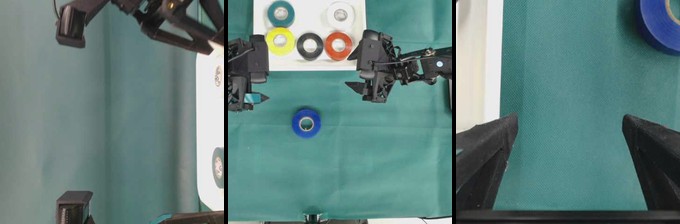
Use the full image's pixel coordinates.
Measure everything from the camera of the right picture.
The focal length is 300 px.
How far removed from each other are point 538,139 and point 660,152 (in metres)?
0.14

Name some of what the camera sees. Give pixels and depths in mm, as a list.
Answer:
- blue tape [655, 32]: 221 mm

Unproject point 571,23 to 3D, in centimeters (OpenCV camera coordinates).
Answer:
(0.3, -7.0, 23.4)

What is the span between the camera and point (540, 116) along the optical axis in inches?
9.17

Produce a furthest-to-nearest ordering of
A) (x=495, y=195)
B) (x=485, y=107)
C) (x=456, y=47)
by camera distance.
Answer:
(x=456, y=47) > (x=485, y=107) > (x=495, y=195)

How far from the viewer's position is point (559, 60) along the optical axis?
234 millimetres

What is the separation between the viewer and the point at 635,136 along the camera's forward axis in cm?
14.3

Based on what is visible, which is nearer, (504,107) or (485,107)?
(485,107)

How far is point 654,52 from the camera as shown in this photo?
0.24 meters

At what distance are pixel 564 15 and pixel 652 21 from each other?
0.07m

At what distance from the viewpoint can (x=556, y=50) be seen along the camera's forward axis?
23.4 centimetres

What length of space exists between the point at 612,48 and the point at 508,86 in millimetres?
87

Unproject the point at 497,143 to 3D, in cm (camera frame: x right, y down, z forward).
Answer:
(-3.2, 1.4, 13.5)

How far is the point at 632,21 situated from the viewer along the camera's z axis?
0.780ft

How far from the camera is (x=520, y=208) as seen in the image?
23.3cm

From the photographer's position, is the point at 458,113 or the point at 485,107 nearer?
the point at 485,107

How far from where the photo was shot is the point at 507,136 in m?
0.15

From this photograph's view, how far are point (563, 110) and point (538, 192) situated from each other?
0.07 m
